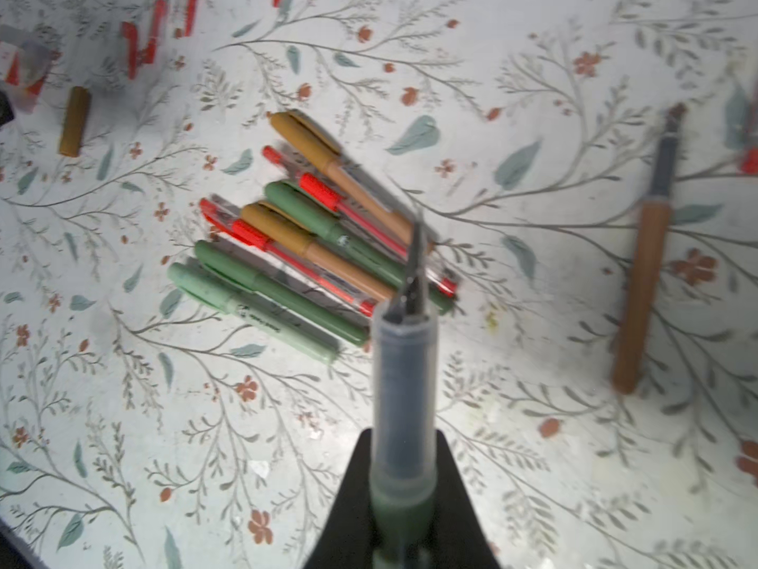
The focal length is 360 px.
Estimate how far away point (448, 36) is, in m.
0.212
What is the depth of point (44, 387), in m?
0.290
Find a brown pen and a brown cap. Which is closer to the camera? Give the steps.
Brown pen: at (647, 267), depth ≈ 15.6 cm
Brown cap: at (74, 121), depth ≈ 31.0 cm
Comparison: 15.6 < 31.0
Closer: brown pen
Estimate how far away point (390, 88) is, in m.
0.220
